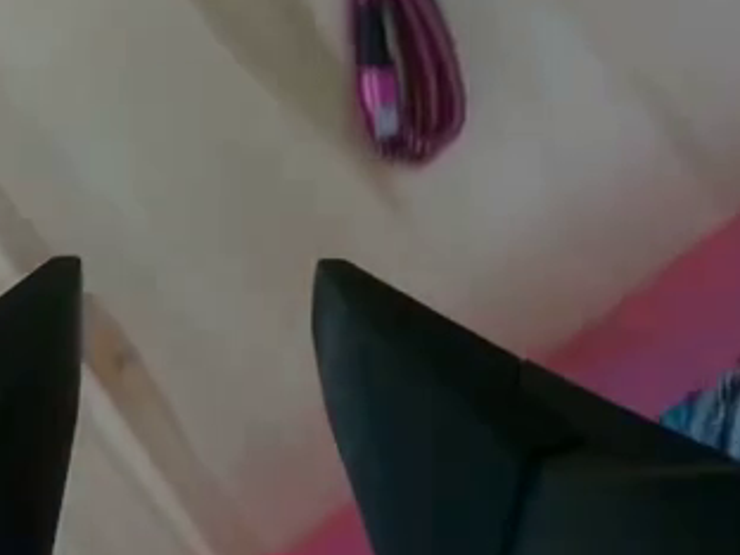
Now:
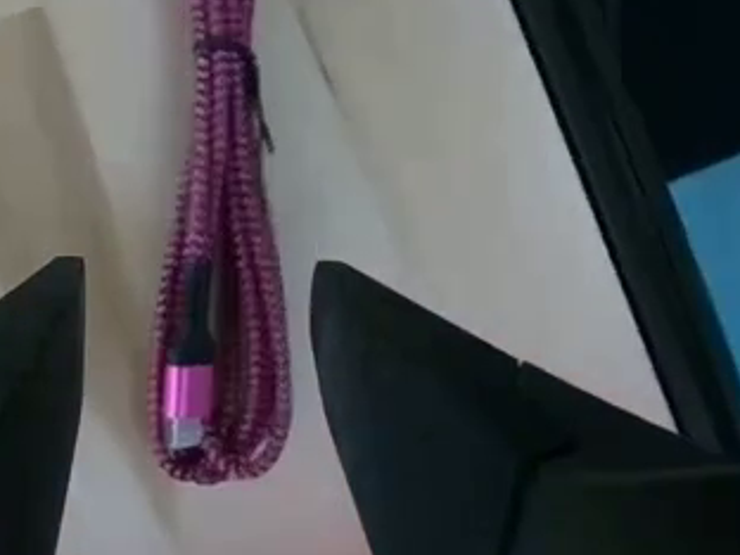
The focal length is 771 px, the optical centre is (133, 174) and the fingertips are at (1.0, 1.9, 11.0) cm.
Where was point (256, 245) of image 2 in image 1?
out of view
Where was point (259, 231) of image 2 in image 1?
out of view
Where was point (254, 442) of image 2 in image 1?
[442, 125]
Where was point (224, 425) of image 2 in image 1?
[417, 117]
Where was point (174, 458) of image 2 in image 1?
[383, 145]
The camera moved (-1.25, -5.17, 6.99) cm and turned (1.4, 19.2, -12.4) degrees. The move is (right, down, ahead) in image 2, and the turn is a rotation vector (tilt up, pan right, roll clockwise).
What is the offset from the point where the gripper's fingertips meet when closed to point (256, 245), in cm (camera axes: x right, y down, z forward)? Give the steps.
In image 1: out of view, so can't triangulate
Depth ≈ 15.4 cm
Right of the camera = (x − centre x) × depth ÷ focal length = (256 − 133) × 15.4 ÷ 771 = 2.5 cm
Down from the camera = (y − centre y) × depth ÷ focal length = (245 − 174) × 15.4 ÷ 771 = 1.4 cm
From the fingertips = (right, down, depth) − fingertips = (2.5, 1.4, 15.4) − (1.0, 1.9, 11.0) = (1.5, -0.5, 4.4) cm
Would closing now pinch that exact spot? no
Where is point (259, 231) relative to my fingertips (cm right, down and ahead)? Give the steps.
In image 1: out of view, so can't triangulate
Depth ≈ 15.5 cm
Right of the camera = (x − centre x) × depth ÷ focal length = (259 − 133) × 15.5 ÷ 771 = 2.5 cm
Down from the camera = (y − centre y) × depth ÷ focal length = (231 − 174) × 15.5 ÷ 771 = 1.1 cm
From the fingertips = (right, down, depth) − fingertips = (2.5, 1.1, 15.5) − (1.0, 1.9, 11.0) = (1.5, -0.8, 4.5) cm
Would closing now pinch that exact spot? no
